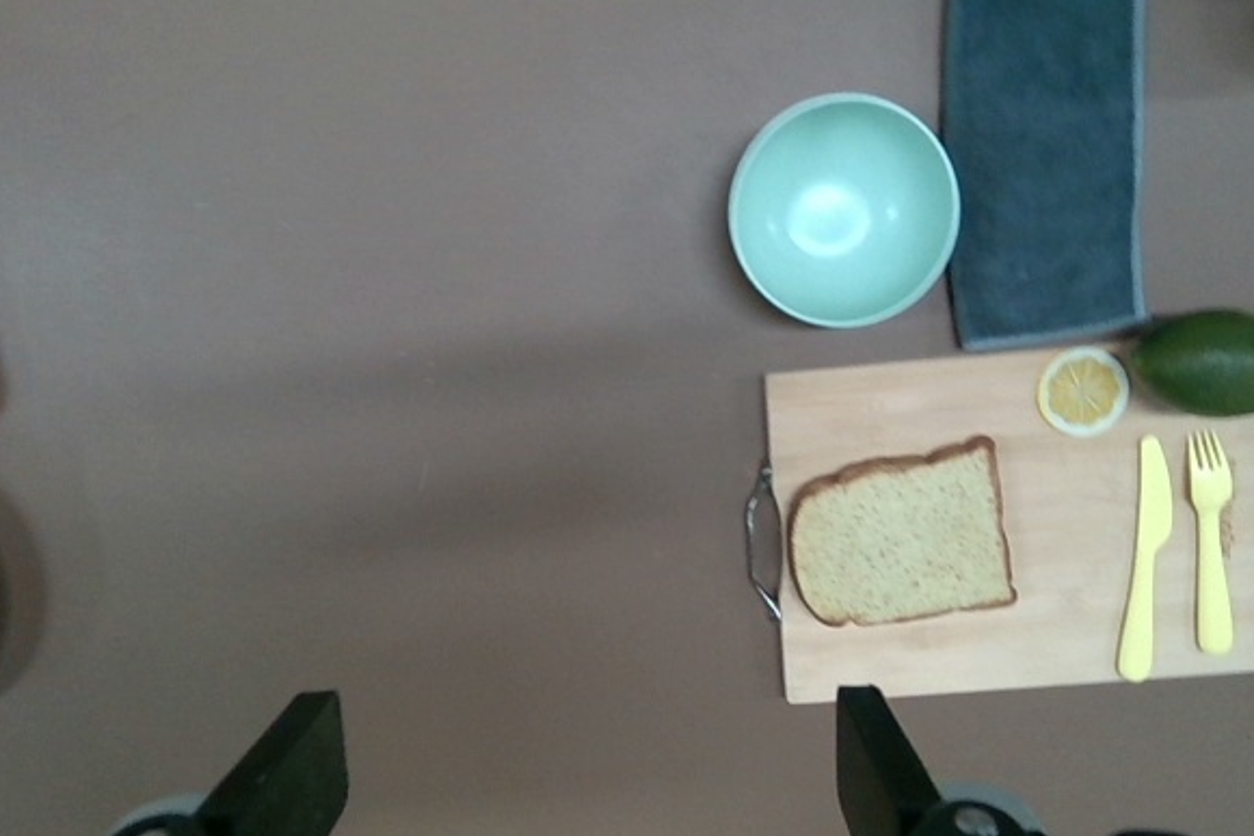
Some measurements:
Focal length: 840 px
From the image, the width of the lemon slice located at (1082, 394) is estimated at 5.8 centimeters.
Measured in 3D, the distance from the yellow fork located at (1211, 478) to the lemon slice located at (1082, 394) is 10.5 centimeters.
